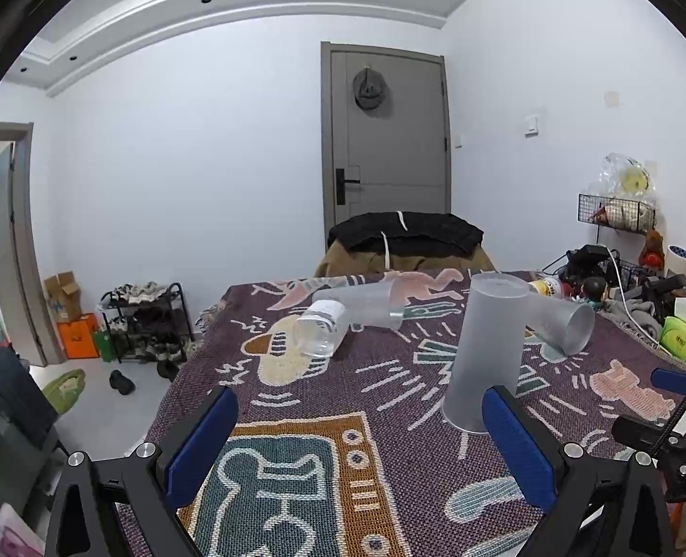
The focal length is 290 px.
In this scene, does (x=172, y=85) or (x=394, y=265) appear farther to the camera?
(x=172, y=85)

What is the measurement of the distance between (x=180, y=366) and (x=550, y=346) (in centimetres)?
199.0

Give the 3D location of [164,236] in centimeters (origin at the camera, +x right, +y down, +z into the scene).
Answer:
(-122.3, -30.8, 173.0)

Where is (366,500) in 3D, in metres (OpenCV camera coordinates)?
(0.017, 0.179, 0.187)

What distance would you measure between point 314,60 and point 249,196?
1041 millimetres

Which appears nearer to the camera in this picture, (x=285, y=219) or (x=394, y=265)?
(x=394, y=265)

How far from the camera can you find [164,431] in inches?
9.12

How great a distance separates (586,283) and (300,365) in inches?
24.80

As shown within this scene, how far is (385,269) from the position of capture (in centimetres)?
89.4

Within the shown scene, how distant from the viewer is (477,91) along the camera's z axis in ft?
4.539

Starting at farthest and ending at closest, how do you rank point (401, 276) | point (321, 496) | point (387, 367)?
point (401, 276), point (387, 367), point (321, 496)

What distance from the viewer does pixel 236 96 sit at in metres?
1.563

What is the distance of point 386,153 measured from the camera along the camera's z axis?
1.813 metres

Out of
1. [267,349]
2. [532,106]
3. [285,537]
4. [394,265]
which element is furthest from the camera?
[532,106]

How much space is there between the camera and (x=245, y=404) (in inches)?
12.24

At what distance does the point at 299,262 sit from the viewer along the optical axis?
75.94 inches

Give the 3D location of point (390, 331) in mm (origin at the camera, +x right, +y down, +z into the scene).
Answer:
(79, 88, 484)

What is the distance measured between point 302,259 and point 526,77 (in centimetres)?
172.9

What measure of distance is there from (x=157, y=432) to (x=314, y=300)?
1.161 ft

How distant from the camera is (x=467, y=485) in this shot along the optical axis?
0.611 feet

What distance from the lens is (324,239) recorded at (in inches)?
75.35

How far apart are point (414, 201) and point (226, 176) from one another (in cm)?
126.3

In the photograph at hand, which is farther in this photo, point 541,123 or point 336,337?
point 541,123
